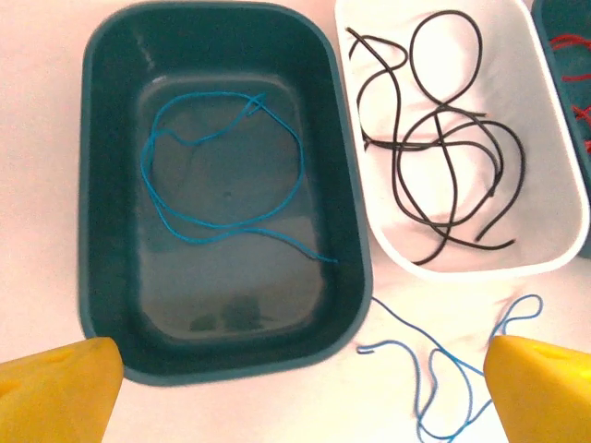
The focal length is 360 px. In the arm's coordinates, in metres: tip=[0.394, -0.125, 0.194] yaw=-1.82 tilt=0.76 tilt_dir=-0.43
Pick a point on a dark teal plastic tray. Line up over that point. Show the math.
Dark teal plastic tray: at (236, 306)
Spot straight below the gripper: (263, 340)
Gap right in the image ≈ -0.019 m
Gap up in the image ≈ 0.024 m
Image right, in the arm's axes = (cos(yaw), sin(yaw)) = (cos(-1.82), sin(-1.82)) = (-0.247, -0.969)
Image up, in the arm's axes = (-sin(yaw), cos(yaw)) = (0.969, -0.247)
Move = gap right · image right + gap up · image up = -0.019 · (-0.247, -0.969) + 0.024 · (0.969, -0.247) = (0.028, 0.012) m
Target = tip + move = (0.394, -0.125) + (0.028, 0.012) = (0.422, -0.113) m
Distance to move = √(0.028² + 0.012²) = 0.030 m
Lined up already (within 0.02 m)? 0.030 ≥ 0.02, so no
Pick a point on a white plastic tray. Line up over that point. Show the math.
White plastic tray: at (513, 89)
Spot straight below the gripper: (263, 340)
Gap right in the image ≈ 0.204 m
Gap up in the image ≈ 0.197 m
Image right, in the arm's axes = (cos(yaw), sin(yaw)) = (cos(-1.82), sin(-1.82)) = (-0.247, -0.969)
Image up, in the arm's axes = (-sin(yaw), cos(yaw)) = (0.969, -0.247)
Move = gap right · image right + gap up · image up = 0.204 · (-0.247, -0.969) + 0.197 · (0.969, -0.247) = (0.141, -0.246) m
Target = tip + move = (0.394, -0.125) + (0.141, -0.246) = (0.535, -0.371) m
Distance to move = √(0.141² + (-0.246)²) = 0.284 m
Lined up already (within 0.02 m)? 0.284 ≥ 0.02, so no
